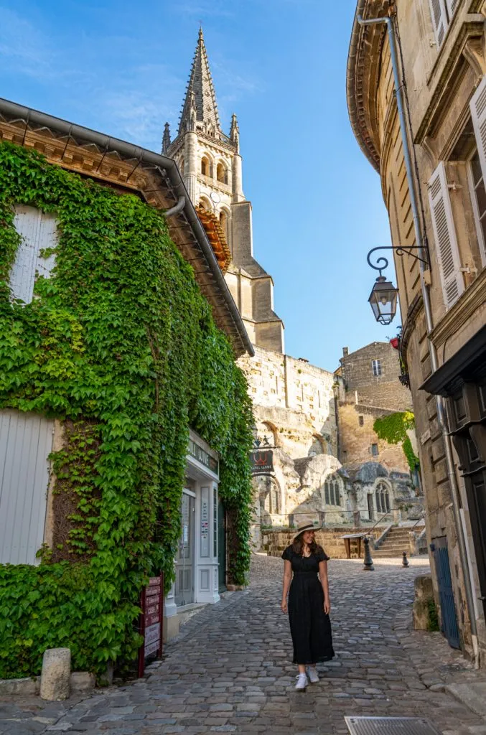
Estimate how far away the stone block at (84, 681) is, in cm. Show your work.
Endpoints: (70, 681), (95, 681)
Actual span ~ 25.5 cm
Span in pixels = 95 - 70 = 25 px
Focal length ~ 590 px
Depth = focal length * actual span / span in pixels = 590 * 25.5 / 25 = 601.8 cm
